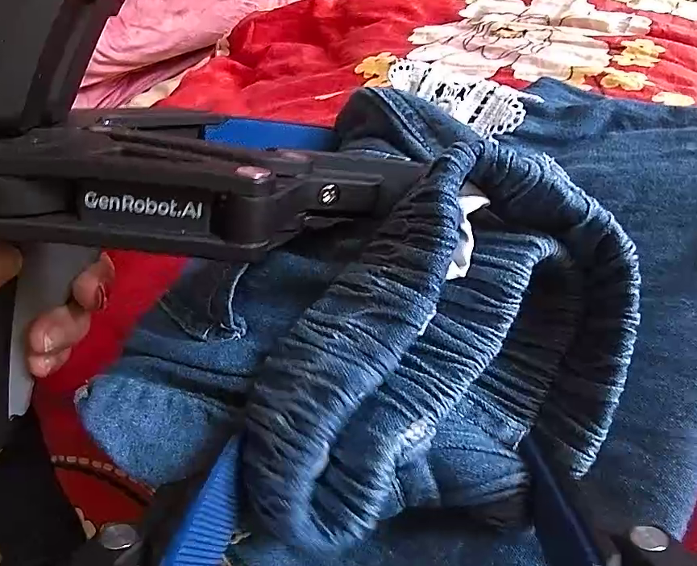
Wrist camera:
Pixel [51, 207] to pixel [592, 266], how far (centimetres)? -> 12.7 centimetres
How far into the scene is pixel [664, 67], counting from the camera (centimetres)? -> 21.9 centimetres
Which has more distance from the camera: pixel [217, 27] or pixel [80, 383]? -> pixel [217, 27]
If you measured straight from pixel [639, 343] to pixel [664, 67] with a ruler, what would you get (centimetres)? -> 20.2 centimetres
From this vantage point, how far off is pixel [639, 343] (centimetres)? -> 11.3 centimetres
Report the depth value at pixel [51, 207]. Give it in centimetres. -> 9.7 centimetres
